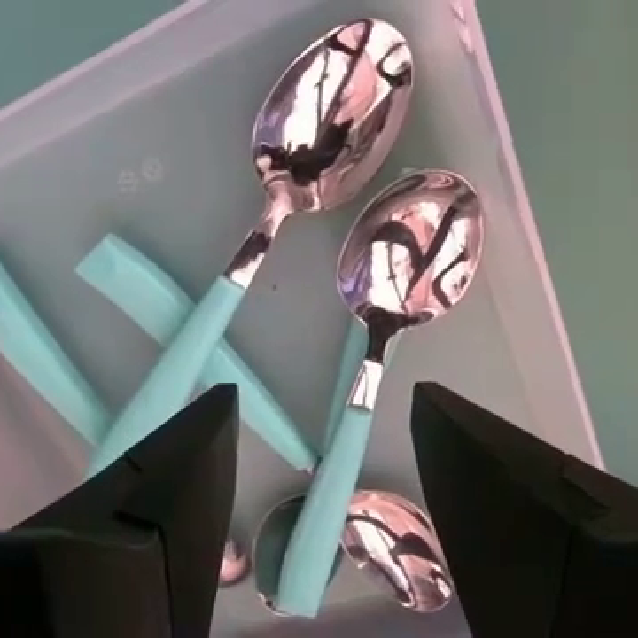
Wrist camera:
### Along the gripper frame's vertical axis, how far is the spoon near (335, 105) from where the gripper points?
Up by 5 cm.

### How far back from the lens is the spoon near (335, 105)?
16 cm.

